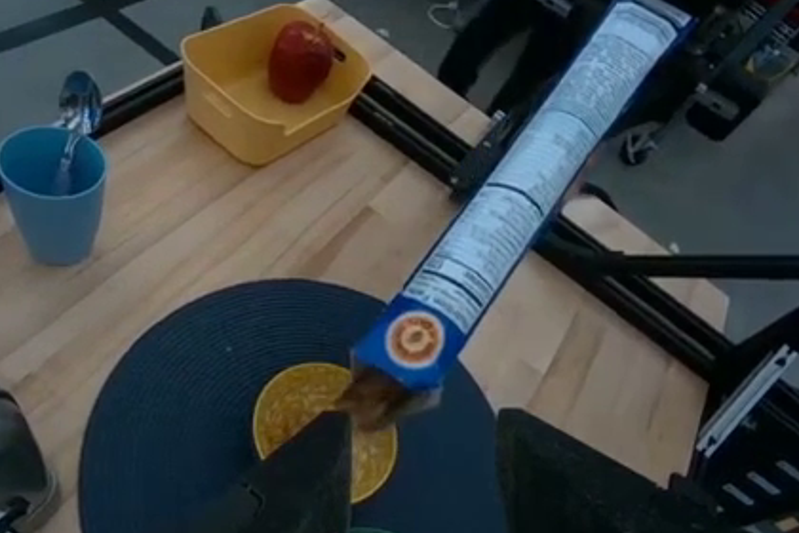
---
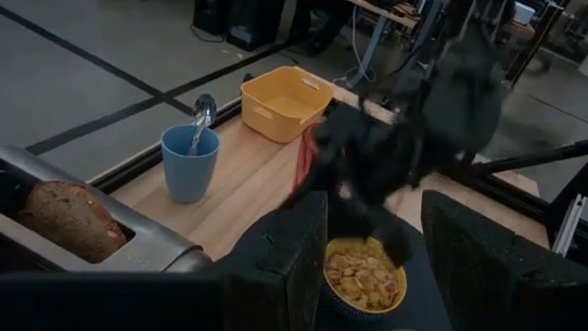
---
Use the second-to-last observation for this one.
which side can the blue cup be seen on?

Left

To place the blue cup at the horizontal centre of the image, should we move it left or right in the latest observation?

Right

